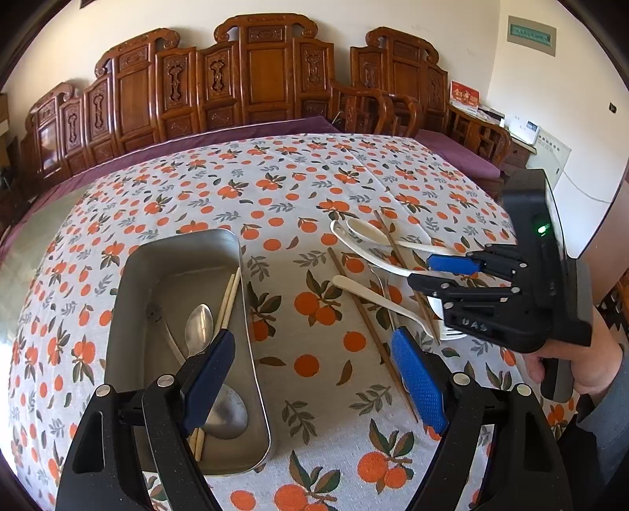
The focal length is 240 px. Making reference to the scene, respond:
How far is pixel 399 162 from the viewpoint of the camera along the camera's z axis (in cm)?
50.1

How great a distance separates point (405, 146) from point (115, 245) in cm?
72.7

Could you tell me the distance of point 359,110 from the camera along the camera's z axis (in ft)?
2.671

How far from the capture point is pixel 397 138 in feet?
2.122

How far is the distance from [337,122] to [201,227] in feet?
3.215

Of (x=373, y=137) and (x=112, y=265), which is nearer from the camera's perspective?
(x=112, y=265)

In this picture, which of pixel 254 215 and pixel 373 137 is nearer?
pixel 254 215

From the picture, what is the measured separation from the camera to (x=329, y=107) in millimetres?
1068

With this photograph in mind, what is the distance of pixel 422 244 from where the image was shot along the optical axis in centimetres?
31.0

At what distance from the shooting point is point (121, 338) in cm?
15.0

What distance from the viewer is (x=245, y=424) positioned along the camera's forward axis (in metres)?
0.155

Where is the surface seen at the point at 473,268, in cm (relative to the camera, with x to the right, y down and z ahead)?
(15.6, 0.1, 20.0)

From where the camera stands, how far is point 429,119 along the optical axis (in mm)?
1208

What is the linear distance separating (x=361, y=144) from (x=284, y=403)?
0.597 meters

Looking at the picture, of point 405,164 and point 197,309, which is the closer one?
point 197,309

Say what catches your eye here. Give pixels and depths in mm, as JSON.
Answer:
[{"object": "metal tray", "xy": [130, 283], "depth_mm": 186}]

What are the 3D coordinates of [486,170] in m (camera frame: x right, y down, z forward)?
(0.827, -0.467, 0.878)

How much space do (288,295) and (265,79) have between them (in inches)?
46.96
